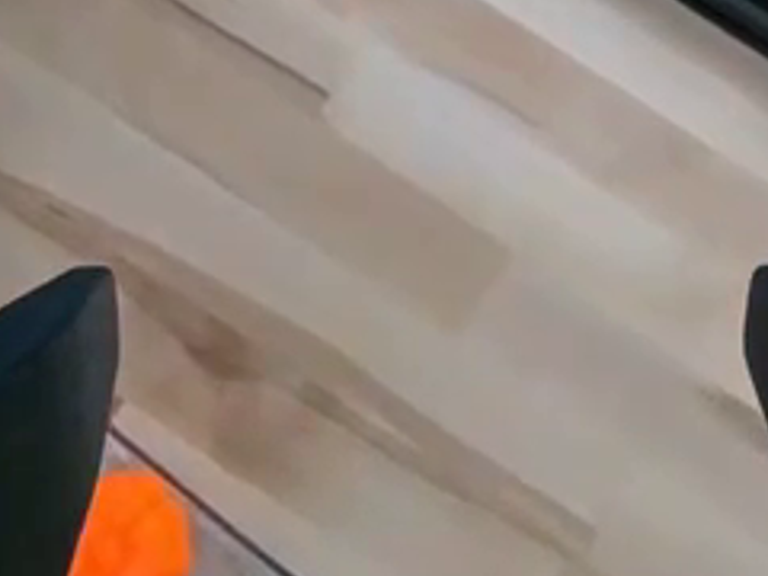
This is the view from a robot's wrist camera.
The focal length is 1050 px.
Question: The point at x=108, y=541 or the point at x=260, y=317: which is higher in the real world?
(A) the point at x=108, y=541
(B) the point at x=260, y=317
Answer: (A) the point at x=108, y=541

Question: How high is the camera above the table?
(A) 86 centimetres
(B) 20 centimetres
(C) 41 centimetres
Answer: (C) 41 centimetres

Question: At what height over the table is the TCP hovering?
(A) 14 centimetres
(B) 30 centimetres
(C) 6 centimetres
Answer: (B) 30 centimetres

